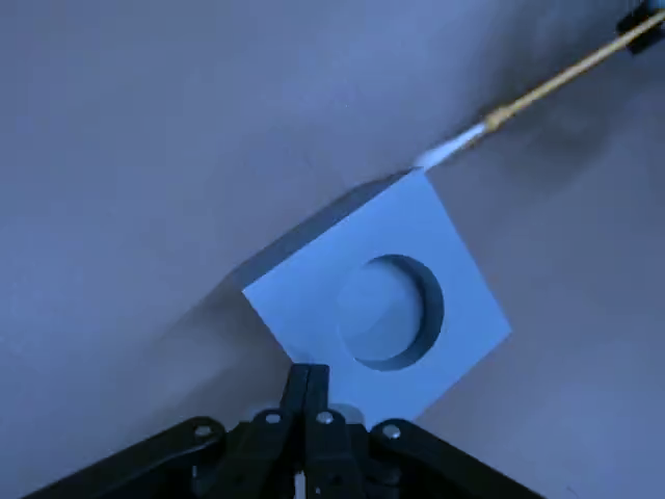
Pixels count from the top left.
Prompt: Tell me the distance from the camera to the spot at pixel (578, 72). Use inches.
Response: 9 inches

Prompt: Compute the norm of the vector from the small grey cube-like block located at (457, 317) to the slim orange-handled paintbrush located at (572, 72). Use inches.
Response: 7 inches

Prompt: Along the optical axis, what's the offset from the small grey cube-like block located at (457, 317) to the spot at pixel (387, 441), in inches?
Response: -3 inches

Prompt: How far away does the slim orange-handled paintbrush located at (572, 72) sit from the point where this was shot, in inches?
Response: 9 inches

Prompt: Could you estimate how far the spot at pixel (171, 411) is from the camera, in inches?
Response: 9 inches

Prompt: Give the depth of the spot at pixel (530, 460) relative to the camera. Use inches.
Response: 12 inches

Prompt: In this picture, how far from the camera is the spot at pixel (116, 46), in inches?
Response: 8 inches

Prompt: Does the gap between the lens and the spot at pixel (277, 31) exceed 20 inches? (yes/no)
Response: no

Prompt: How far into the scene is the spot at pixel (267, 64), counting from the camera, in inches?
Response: 9 inches

